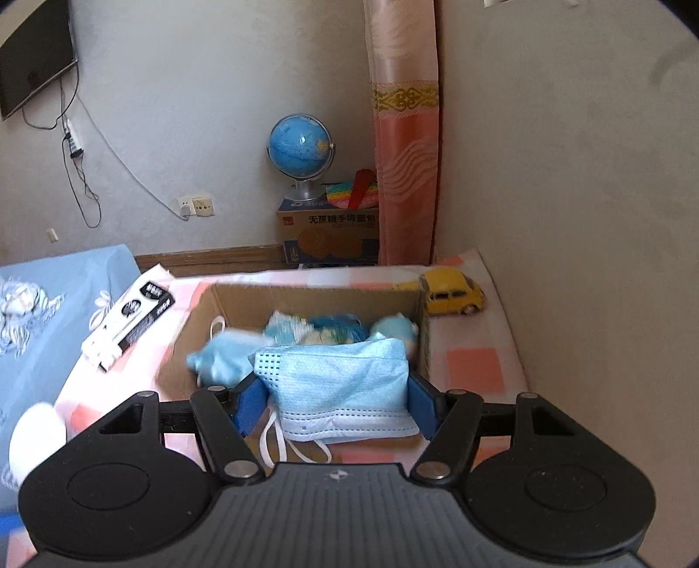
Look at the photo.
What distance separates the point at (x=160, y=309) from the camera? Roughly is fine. 41 cm
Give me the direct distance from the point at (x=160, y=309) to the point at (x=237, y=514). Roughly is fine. 43 cm
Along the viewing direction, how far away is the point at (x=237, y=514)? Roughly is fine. 4 cm
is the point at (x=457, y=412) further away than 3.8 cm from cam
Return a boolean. true
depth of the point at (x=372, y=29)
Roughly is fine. 48 cm
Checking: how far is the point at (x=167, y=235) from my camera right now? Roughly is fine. 136 cm
